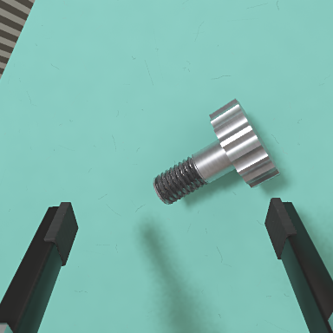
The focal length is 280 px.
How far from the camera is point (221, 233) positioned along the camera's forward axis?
0.185 metres

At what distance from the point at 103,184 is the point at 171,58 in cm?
10.5

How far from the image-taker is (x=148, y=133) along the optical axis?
0.201 m

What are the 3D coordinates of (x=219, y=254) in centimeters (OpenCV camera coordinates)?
(3.5, 5.9, 18.6)

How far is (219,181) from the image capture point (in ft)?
0.602

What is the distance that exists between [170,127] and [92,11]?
107 millimetres

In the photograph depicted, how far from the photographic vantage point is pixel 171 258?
20.0 cm

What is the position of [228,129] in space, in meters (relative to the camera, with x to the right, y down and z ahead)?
(0.030, -0.018, 0.134)

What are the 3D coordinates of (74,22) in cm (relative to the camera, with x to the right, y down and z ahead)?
(-7.0, -11.1, 21.9)

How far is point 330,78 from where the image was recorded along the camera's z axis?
155mm

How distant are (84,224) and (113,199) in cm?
3.5

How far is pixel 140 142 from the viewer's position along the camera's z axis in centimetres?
20.4

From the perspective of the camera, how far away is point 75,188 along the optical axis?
0.228m

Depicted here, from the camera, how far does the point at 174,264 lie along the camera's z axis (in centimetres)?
19.9

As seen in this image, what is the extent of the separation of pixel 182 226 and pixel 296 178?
0.082 m

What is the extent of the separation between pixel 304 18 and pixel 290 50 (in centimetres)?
1.9

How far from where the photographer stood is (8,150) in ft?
0.829

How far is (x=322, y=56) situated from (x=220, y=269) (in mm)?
146
